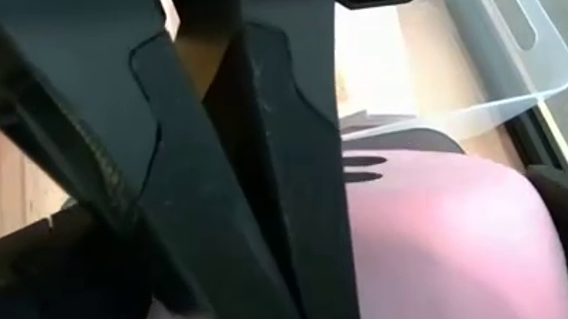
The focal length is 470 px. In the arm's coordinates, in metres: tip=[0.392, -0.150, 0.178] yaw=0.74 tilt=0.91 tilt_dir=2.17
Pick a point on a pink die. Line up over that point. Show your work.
Pink die: pixel (454, 259)
Spot straight below the gripper: (356, 183)
Error right in the picture: about 0.016 m
Error up in the picture: about -0.019 m
Picture right, in the arm's axes = (cos(yaw), sin(yaw)) = (cos(0.74), sin(0.74)) = (0.738, 0.674)
Picture up, in the arm's axes = (-sin(yaw), cos(yaw)) = (-0.674, 0.738)
Move = error right * picture right + error up * picture up = 0.016 * (0.738, 0.674) + (-0.019) * (-0.674, 0.738) = (0.025, -0.003) m
New position = tip + move = (0.392, -0.150) + (0.025, -0.003) = (0.417, -0.153) m
Distance to move = sqrt(0.025^2 + (-0.003)^2) = 0.025 m
Lined up already (within 0.02 m)? 0.025 >= 0.02, so no
